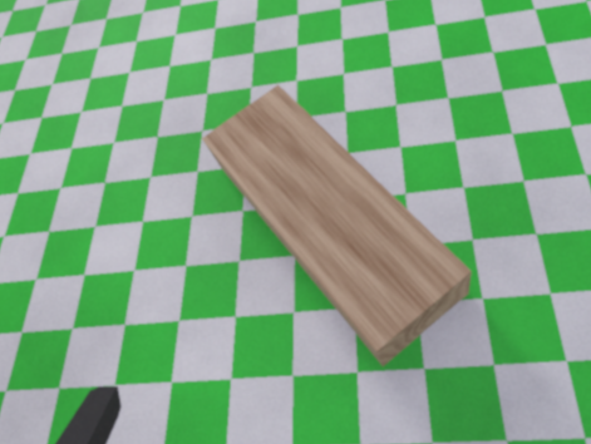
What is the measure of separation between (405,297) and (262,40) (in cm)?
14.3

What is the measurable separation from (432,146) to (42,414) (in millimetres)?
162

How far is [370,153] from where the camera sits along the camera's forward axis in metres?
0.199

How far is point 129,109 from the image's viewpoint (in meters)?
0.239

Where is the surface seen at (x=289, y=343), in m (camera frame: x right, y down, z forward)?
(-0.002, 0.039, 0.174)

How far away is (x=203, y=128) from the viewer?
0.733 ft

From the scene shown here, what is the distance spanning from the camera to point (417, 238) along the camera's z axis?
0.159 meters

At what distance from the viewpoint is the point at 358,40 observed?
0.226 metres

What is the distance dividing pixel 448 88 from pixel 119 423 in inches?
6.51

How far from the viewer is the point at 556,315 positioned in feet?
0.518

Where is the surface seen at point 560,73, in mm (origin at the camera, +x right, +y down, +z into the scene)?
(100, -56, 195)

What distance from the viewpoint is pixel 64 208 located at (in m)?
0.221

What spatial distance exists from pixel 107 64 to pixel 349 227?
159 millimetres

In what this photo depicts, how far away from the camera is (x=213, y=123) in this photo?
223mm

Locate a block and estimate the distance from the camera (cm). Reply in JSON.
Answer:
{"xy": [339, 223], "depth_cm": 16.7}
